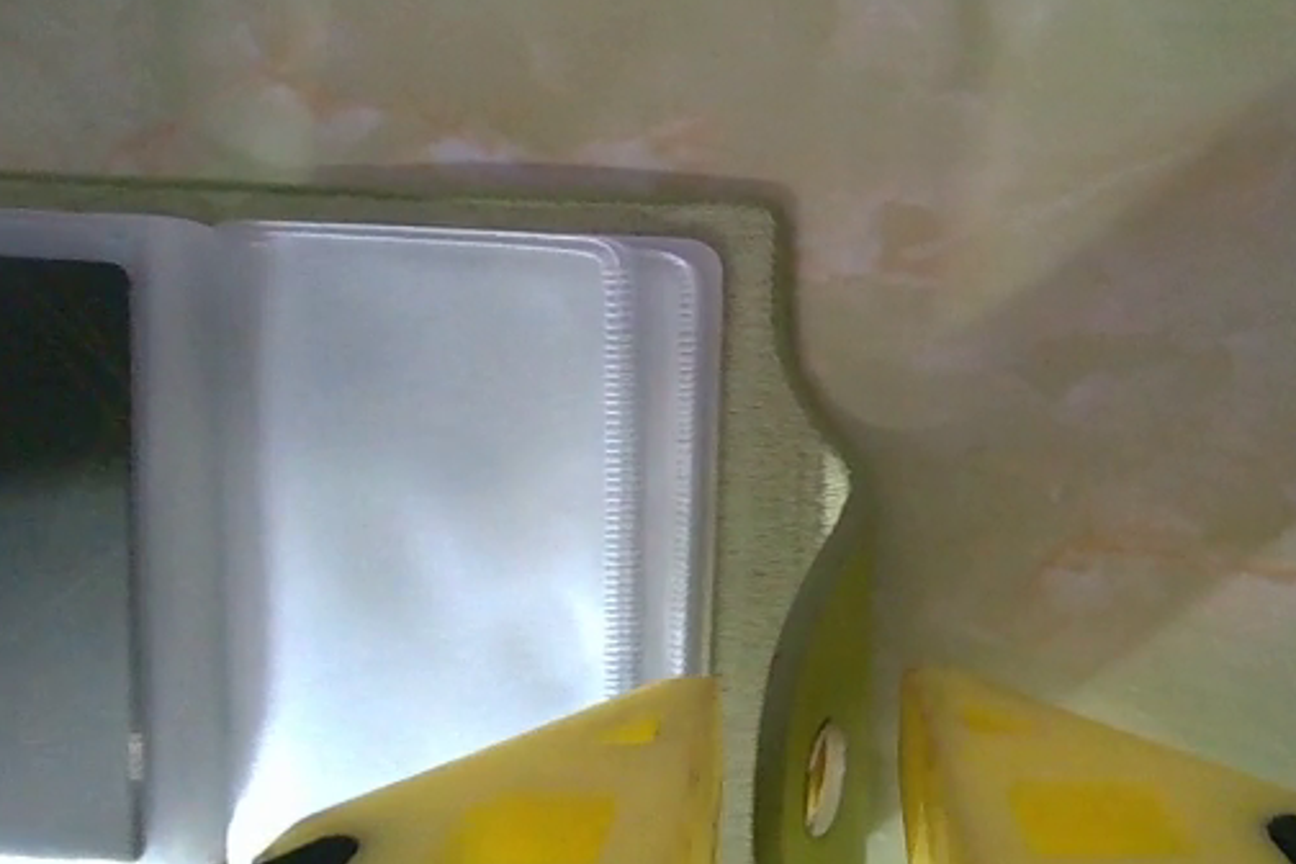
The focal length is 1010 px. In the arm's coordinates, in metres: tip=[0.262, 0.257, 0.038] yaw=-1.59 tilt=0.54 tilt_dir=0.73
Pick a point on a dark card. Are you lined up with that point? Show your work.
Dark card: pixel (50, 700)
Where the gripper would land: (882, 645)
Error right in the picture ≈ -0.120 m
Error up in the picture ≈ -0.016 m
Picture right, in the arm's axes = (cos(yaw), sin(yaw)) = (cos(-1.59), sin(-1.59)) = (-0.019, -1.000)
Picture up, in the arm's axes = (-sin(yaw), cos(yaw)) = (1.000, -0.019)
Move = error right * picture right + error up * picture up = -0.120 * (-0.019, -1.000) + (-0.016) * (1.000, -0.019) = (-0.014, 0.120) m
New position = tip + move = (0.262, 0.257) + (-0.014, 0.120) = (0.248, 0.377) m
Distance to move = sqrt((-0.014)^2 + 0.120^2) = 0.121 m
Lined up (within 0.02 m)? 0.121 >= 0.02, so no
